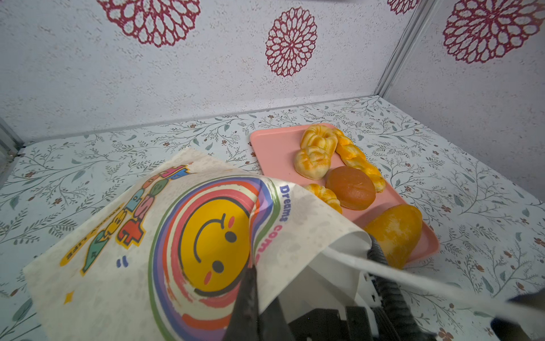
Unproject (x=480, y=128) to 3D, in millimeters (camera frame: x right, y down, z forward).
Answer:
(675, -113, 577)

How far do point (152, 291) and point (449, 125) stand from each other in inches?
35.67

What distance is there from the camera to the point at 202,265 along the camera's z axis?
11.2cm

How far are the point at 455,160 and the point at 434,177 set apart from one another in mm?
123

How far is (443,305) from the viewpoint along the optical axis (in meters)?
0.29

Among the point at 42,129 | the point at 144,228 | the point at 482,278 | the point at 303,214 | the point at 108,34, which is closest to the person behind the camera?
the point at 303,214

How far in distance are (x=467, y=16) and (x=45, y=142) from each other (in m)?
1.17

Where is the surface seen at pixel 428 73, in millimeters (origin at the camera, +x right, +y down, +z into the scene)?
(600, -309, 663)

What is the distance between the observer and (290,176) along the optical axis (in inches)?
17.23

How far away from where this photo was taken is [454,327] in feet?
0.89

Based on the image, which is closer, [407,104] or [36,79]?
[36,79]

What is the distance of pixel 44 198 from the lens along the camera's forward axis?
354mm

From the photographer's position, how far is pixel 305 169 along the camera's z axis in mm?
421

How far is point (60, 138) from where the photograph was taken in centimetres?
48.4

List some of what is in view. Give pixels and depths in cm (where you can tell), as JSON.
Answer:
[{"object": "rainbow ring", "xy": [168, 251]}, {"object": "paper bag", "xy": [132, 236], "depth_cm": 14.6}]

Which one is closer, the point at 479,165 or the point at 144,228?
the point at 144,228

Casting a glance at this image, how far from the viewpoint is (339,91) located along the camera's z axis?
747 millimetres

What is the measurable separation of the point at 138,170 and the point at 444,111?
938mm
